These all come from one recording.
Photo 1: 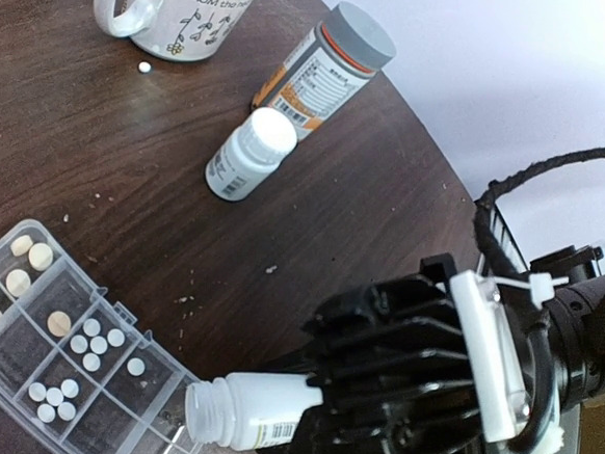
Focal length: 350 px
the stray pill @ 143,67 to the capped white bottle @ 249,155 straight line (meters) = 0.116
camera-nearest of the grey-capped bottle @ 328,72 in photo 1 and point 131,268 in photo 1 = point 131,268 in photo 1
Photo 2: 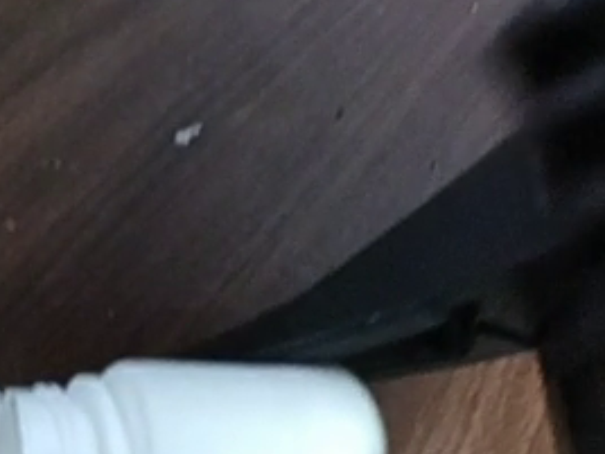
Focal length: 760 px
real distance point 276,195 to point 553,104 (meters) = 0.170
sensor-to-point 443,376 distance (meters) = 0.226
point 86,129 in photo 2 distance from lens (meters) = 0.174
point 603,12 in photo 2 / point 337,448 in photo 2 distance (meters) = 0.087
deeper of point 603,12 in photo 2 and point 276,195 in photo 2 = point 276,195 in photo 2
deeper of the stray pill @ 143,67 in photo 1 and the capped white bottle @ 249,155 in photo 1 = stray pill
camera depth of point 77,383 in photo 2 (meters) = 0.102
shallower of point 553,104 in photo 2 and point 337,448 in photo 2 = point 553,104 in photo 2
